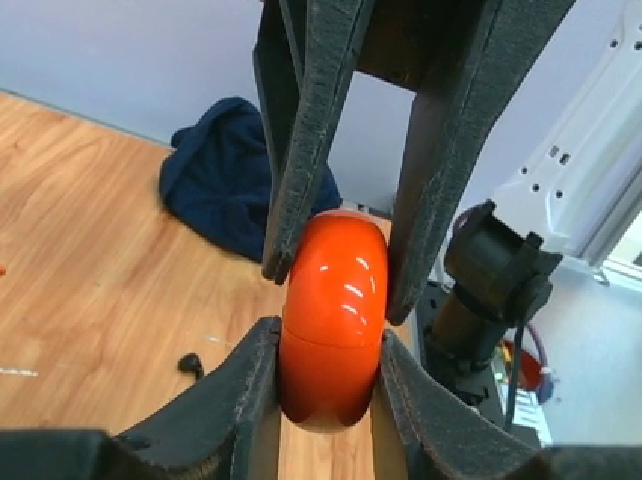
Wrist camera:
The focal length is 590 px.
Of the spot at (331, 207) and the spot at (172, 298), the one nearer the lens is the spot at (172, 298).
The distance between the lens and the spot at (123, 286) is 19.4 inches.
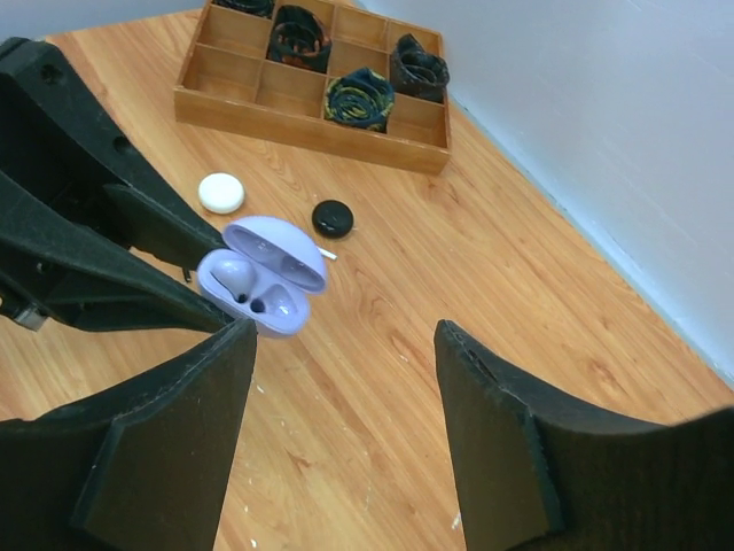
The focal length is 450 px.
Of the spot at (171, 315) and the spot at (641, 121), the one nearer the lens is the spot at (171, 315).
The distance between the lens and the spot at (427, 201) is 23.4 inches.
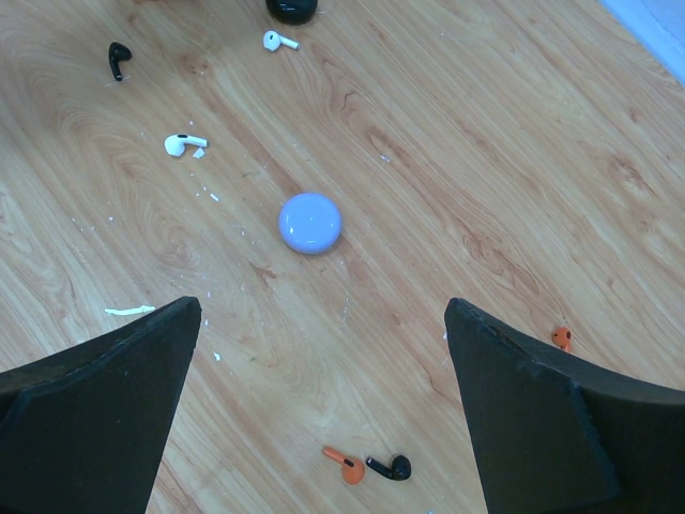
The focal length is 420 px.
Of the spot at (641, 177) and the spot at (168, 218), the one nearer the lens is the spot at (168, 218).
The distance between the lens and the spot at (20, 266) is 11.7 inches.
